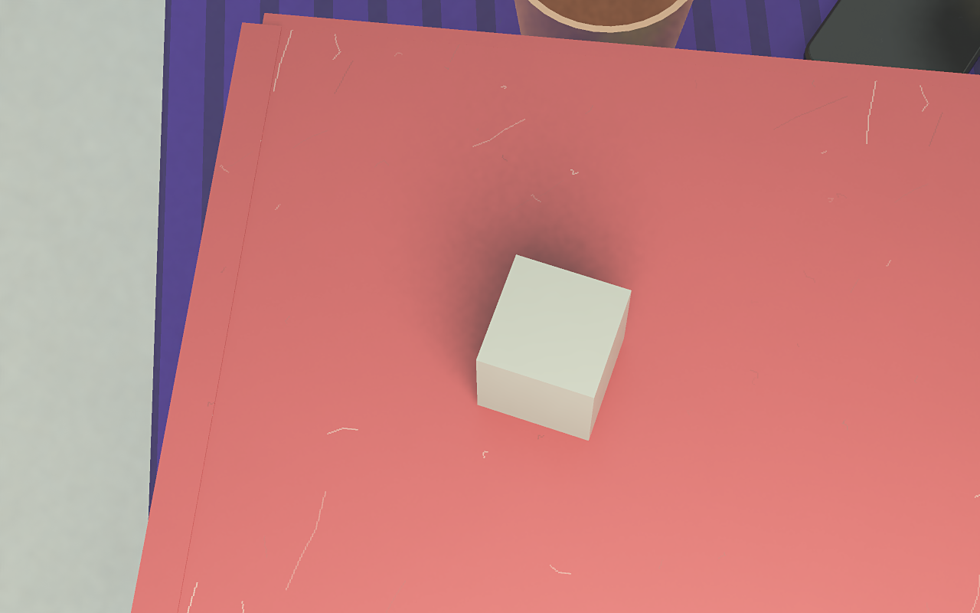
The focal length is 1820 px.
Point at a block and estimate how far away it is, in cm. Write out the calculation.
Pixel: (551, 346)
Edges: (527, 420), (574, 272)
Size in the image = √((574 - 527)² + (420 - 272)²) = 155 px
True size ≈ 3.4 cm
Depth = focal length × true size / size in the image = 1820 × 3.4 / 155 = 39.9 cm
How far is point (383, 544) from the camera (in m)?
0.379
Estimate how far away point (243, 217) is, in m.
0.410
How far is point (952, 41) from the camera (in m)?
0.858
